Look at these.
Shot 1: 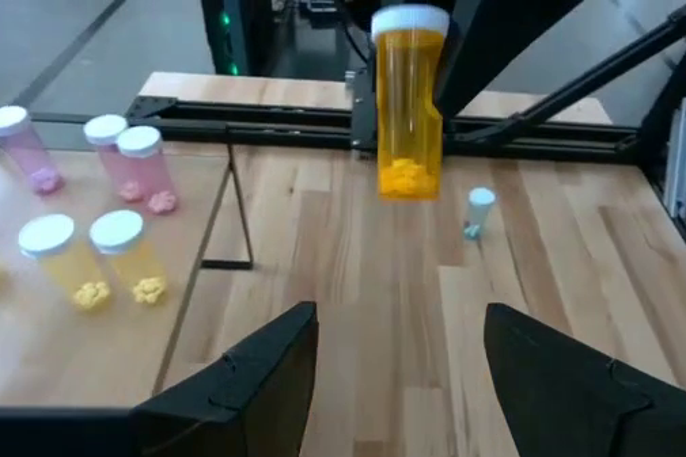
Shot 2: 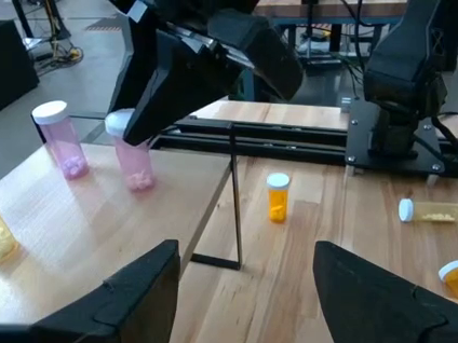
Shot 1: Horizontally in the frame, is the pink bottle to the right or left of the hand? left
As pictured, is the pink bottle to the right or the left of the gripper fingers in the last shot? left
